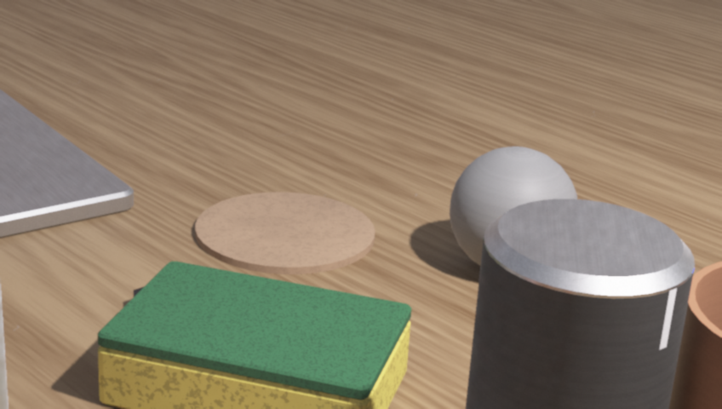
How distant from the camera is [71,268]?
24.29 inches

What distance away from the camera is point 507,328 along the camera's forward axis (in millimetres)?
382

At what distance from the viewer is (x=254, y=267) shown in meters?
0.625

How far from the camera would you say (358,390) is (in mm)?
469

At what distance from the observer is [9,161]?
0.709m

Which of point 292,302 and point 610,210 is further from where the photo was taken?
point 292,302

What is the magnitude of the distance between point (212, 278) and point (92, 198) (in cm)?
15.1

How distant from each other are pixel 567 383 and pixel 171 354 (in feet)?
0.577

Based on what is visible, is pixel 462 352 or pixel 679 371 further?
pixel 462 352

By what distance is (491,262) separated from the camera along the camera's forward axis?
384mm

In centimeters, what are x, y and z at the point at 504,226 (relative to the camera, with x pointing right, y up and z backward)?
(4.6, -0.7, -39.4)

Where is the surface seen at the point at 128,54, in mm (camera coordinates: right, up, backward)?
(-178, 114, -949)

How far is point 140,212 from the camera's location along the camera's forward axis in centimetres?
68.4

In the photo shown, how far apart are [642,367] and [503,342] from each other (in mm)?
42

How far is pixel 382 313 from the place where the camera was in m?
0.523

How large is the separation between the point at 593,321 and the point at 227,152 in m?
0.440

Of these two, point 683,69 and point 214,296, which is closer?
point 214,296
